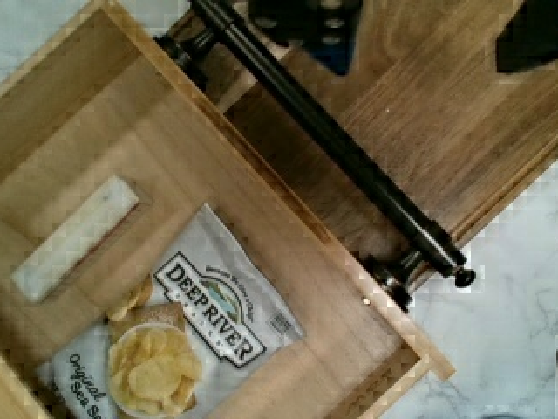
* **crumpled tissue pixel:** Not in frame.
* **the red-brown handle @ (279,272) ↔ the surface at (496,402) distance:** Can't see any red-brown handle.
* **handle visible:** Yes.
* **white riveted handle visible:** No.
